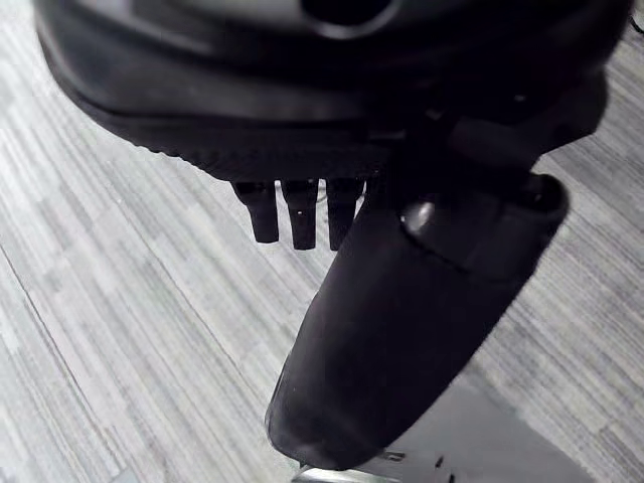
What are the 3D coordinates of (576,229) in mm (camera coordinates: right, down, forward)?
(441, -43, 563)

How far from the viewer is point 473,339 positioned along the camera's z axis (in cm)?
6.6

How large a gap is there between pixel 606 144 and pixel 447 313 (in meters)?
0.738

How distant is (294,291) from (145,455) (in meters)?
0.476

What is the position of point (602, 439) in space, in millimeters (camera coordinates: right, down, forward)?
(457, 320, 518)

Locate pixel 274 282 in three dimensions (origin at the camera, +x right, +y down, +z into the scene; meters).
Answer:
(-0.136, 0.062, 0.653)

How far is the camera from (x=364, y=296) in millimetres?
64

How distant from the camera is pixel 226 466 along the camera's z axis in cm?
62.4

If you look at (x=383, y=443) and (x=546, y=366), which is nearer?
(x=383, y=443)

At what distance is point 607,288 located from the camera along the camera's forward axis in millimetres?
543

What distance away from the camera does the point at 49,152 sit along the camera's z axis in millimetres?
788

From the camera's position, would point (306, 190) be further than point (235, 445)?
No

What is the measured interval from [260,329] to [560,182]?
66.1 centimetres

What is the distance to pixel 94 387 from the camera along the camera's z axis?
2.241 ft

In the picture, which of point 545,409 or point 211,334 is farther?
point 211,334

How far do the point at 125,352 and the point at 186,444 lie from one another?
243mm

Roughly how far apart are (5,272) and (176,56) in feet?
3.604

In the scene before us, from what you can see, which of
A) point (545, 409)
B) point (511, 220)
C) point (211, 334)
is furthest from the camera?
point (211, 334)

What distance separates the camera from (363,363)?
0.233 ft

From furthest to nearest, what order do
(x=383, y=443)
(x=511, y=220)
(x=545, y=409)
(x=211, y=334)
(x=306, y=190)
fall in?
(x=211, y=334), (x=545, y=409), (x=306, y=190), (x=383, y=443), (x=511, y=220)

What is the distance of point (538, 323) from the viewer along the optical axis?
55.5 centimetres

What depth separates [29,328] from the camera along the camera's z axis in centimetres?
73.0

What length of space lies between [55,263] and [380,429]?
96.5 cm
